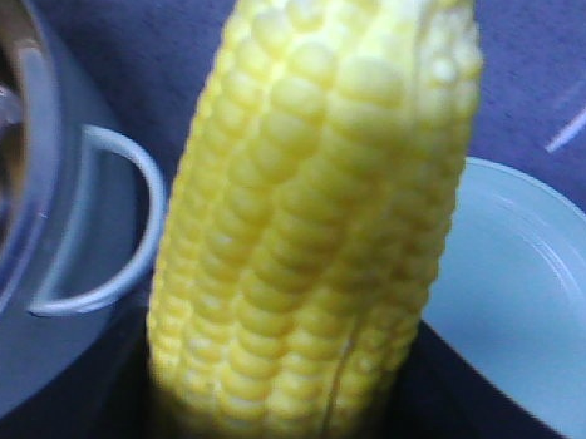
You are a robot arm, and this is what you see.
Between the surface at column 418, row 353 and the surface at column 363, row 95, the one that comes first in depth is the surface at column 363, row 95.
The camera is separated from the surface at column 103, row 226 by 25.4 cm.
The camera's distance to the surface at column 513, row 107 comes out to 38.0 cm.
